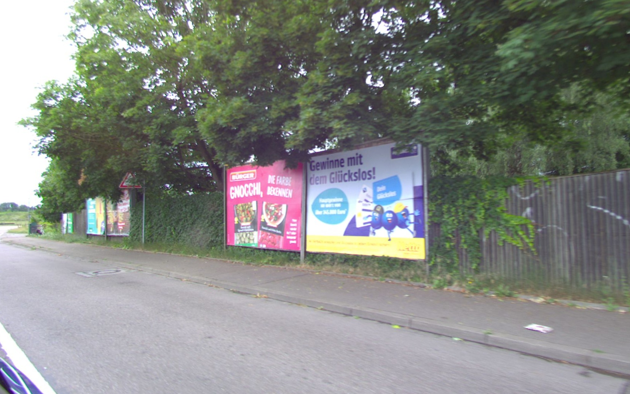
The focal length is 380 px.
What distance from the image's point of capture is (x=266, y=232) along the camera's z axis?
11523mm

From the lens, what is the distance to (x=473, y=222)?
7.16 m

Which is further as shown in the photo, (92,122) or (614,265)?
(92,122)

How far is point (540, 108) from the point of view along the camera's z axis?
8170 millimetres

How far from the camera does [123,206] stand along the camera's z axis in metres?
19.6

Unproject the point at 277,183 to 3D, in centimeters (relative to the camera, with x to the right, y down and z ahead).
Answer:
(-109, -37, 1124)

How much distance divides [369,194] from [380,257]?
4.73 ft

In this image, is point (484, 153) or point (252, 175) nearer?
point (484, 153)

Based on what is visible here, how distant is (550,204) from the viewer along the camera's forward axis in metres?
6.34

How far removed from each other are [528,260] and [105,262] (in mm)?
12602

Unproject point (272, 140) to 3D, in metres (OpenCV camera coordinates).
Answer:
(-1.03, -1.33, 9.32)

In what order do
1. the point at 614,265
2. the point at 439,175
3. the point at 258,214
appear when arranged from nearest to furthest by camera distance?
1. the point at 614,265
2. the point at 439,175
3. the point at 258,214

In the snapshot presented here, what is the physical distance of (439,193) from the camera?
761 centimetres

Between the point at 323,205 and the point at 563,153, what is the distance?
1889cm

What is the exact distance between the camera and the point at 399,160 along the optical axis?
832cm

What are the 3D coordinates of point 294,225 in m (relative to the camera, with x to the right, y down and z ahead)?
(-0.56, 0.79, 10.63)

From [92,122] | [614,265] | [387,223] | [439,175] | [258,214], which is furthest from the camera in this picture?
[92,122]

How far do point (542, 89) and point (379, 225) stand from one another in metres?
4.26

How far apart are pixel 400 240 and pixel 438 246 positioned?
931mm

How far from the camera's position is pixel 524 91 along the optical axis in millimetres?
5584

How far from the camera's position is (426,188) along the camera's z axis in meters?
7.72

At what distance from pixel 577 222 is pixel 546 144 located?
3136 millimetres
